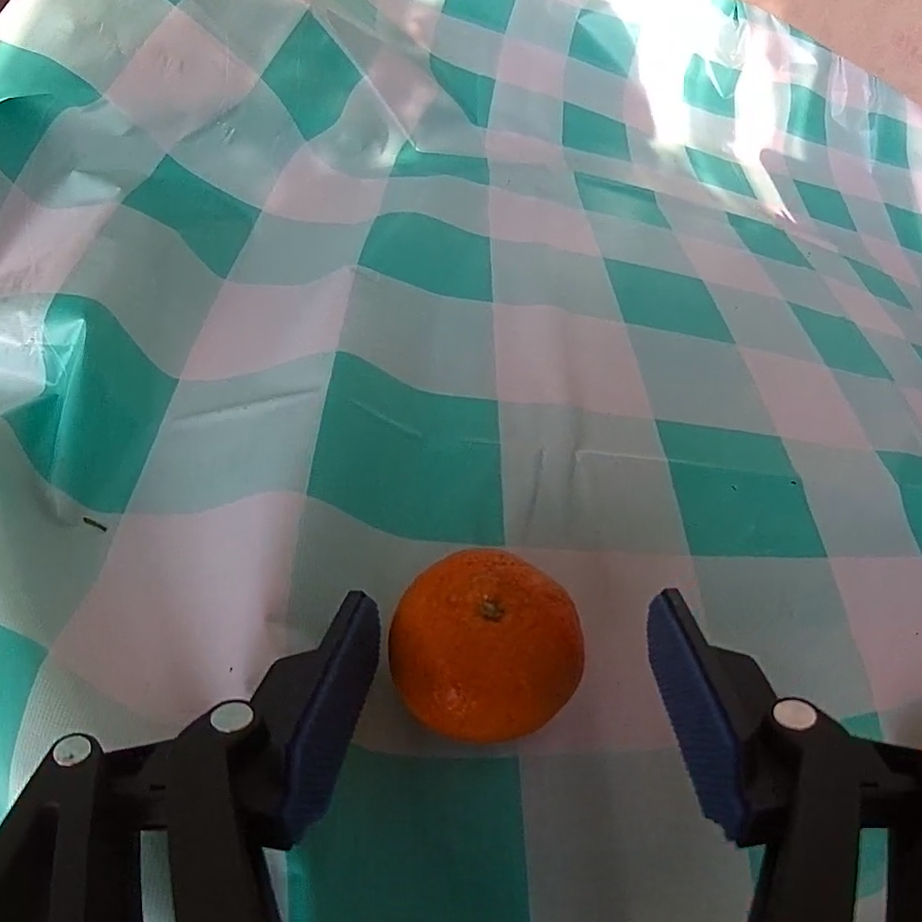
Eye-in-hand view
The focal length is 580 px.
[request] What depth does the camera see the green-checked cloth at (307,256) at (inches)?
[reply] 8.8in
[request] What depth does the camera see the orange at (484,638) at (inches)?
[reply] 4.1in
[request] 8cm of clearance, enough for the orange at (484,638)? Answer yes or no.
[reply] yes
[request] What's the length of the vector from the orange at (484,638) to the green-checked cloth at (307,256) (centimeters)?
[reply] 18.8cm
